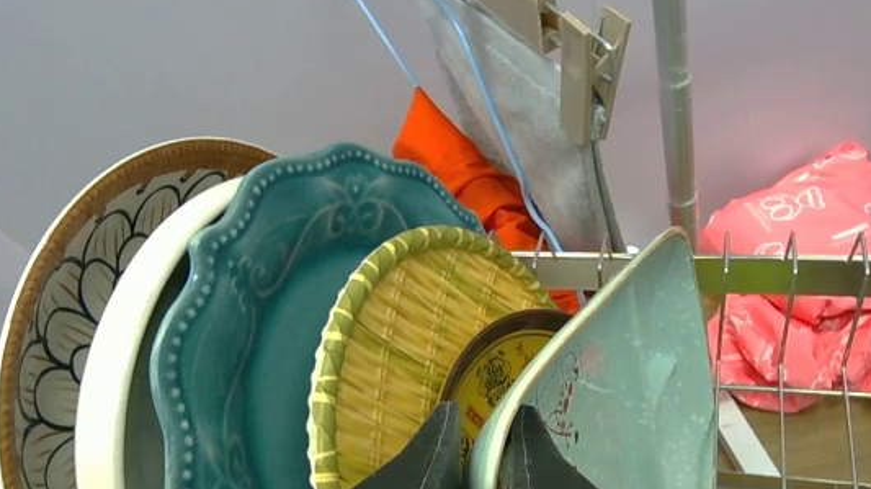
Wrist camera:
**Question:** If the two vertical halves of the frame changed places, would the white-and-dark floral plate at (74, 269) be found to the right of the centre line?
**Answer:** Yes.

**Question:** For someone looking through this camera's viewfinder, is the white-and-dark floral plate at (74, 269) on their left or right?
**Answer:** Left.

